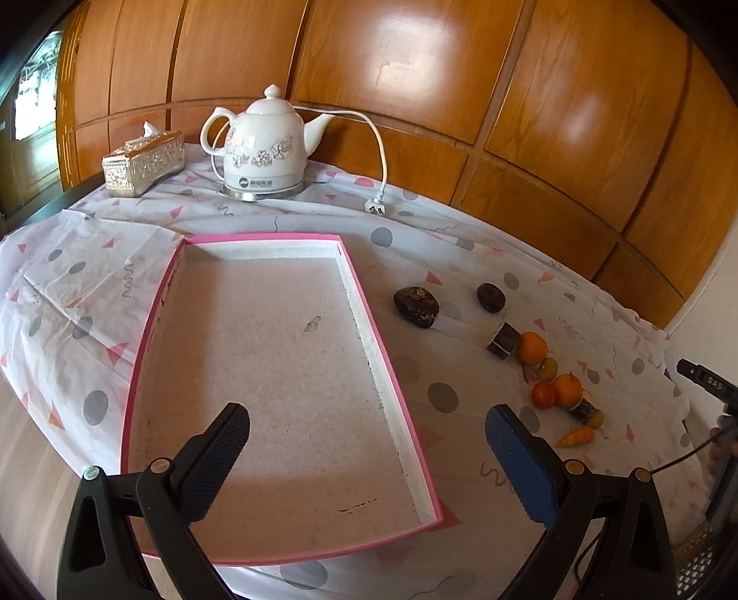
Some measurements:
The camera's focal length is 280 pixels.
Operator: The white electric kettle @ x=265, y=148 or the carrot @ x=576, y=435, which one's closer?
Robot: Of the carrot @ x=576, y=435 and the white electric kettle @ x=265, y=148, the camera is closer to the carrot.
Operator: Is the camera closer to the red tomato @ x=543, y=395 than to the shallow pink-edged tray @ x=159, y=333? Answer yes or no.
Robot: No
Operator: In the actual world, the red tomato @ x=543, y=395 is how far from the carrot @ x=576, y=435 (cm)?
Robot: A straight line from the red tomato @ x=543, y=395 to the carrot @ x=576, y=435 would be 6.4 centimetres long.
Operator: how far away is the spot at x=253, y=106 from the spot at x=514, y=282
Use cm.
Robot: The 3D distance between the spot at x=514, y=282 and the spot at x=253, y=106 comes to 51.4 centimetres.
